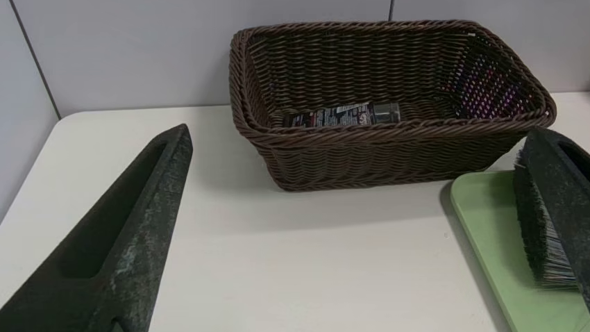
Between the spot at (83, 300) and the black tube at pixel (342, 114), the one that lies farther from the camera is the black tube at pixel (342, 114).
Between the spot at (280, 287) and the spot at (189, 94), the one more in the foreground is the spot at (280, 287).
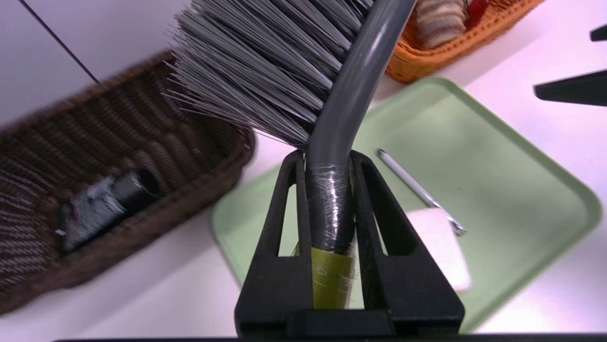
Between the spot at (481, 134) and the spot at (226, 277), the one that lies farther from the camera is the spot at (481, 134).
